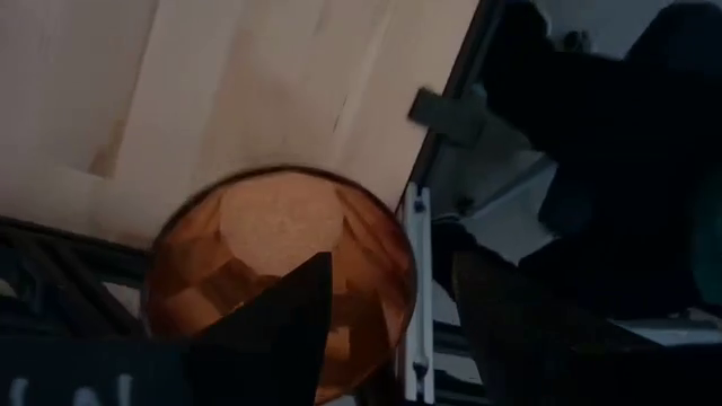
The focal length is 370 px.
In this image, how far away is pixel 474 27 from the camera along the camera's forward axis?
27.4cm

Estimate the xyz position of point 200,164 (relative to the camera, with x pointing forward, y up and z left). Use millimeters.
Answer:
(254, 29, 114)

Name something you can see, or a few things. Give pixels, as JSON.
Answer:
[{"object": "translucent orange cup", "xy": [282, 271]}]

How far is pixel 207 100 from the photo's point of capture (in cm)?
24.4

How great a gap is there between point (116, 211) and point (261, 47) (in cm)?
14.9

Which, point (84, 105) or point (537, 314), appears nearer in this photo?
point (537, 314)

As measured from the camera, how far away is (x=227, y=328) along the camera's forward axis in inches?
2.45

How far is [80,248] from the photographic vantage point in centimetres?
22.8

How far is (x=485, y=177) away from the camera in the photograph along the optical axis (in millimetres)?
326

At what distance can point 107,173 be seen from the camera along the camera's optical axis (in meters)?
0.241

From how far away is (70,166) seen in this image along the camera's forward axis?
0.769ft

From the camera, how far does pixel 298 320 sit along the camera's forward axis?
0.070 meters

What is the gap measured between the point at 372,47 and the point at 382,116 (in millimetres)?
49

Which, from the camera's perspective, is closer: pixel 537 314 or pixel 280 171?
pixel 537 314

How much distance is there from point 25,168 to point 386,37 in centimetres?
25.2

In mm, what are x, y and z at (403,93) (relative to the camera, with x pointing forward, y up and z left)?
(275, 85, -30)

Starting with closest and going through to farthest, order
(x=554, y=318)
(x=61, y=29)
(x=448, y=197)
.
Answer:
(x=554, y=318) < (x=61, y=29) < (x=448, y=197)

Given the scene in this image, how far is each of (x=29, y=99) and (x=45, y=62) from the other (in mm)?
25
